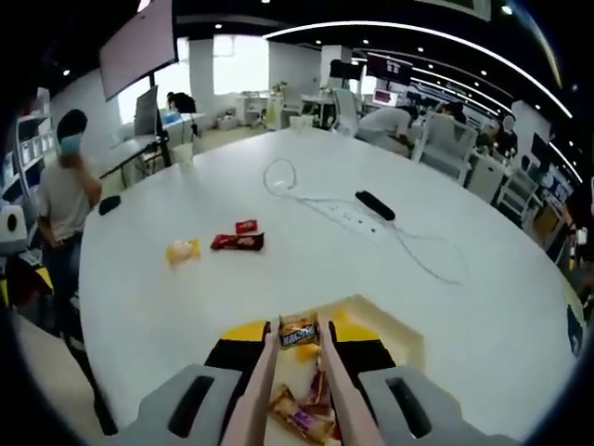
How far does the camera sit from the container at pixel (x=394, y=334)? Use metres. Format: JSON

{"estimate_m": 0.208}

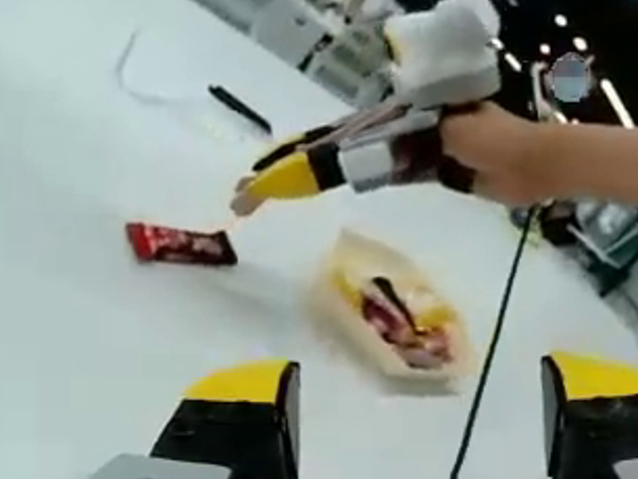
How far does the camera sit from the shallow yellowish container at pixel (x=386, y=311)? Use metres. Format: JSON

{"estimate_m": 0.449}

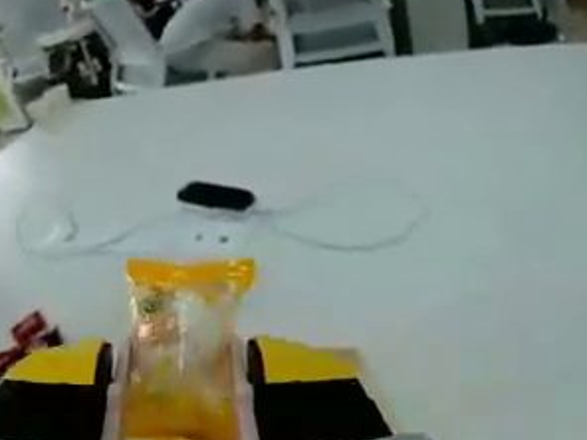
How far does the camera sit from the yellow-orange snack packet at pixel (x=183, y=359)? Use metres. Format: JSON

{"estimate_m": 0.115}

